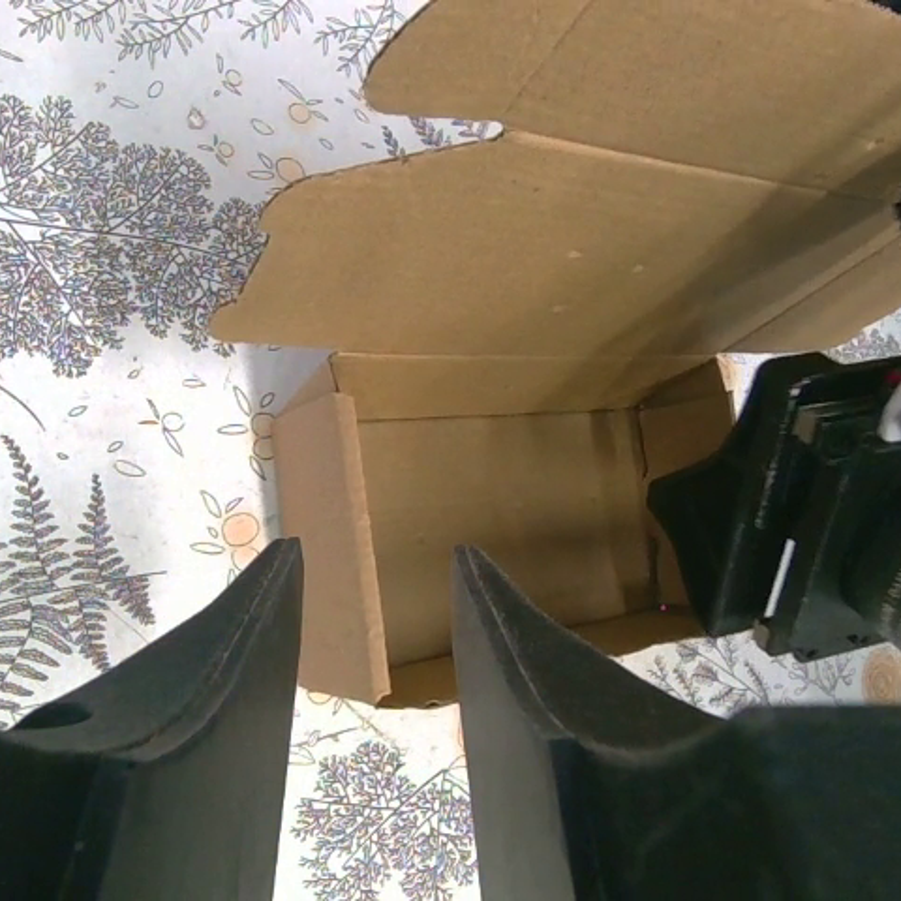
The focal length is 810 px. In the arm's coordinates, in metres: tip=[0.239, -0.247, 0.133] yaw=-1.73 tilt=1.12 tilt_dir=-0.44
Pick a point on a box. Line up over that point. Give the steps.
Box: pixel (530, 273)
Going straight down, the gripper lands at: (186, 576)
Offset right in the picture ≈ 0.064 m
Offset up in the picture ≈ 0.080 m
Picture right, in the arm's axes = (cos(yaw), sin(yaw)) = (cos(-1.73), sin(-1.73)) = (-0.159, -0.987)
Picture up, in the arm's axes = (-sin(yaw), cos(yaw)) = (0.987, -0.159)
Move = offset right * picture right + offset up * picture up = 0.064 * (-0.159, -0.987) + 0.080 * (0.987, -0.159) = (0.069, -0.076) m
Goal = tip + move = (0.239, -0.247) + (0.069, -0.076) = (0.308, -0.323) m
Distance to move = sqrt(0.069^2 + (-0.076)^2) = 0.103 m
Lined up already (within 0.02 m)? 0.103 >= 0.02, so no
